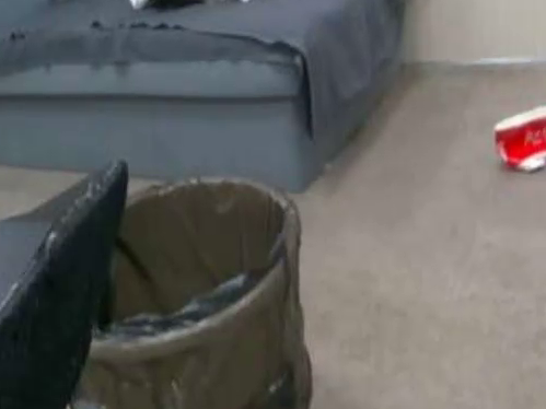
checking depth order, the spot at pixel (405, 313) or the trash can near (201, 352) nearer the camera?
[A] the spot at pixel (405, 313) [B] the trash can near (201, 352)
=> [B]
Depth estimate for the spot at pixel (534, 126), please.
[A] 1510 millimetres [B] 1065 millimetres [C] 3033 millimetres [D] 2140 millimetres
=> [B]
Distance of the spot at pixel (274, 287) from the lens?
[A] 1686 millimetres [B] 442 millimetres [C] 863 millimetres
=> [B]
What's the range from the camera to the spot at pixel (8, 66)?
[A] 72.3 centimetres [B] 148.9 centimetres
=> [B]
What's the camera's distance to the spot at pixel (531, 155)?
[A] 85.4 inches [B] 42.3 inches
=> [B]
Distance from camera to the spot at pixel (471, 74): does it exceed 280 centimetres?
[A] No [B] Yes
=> [A]
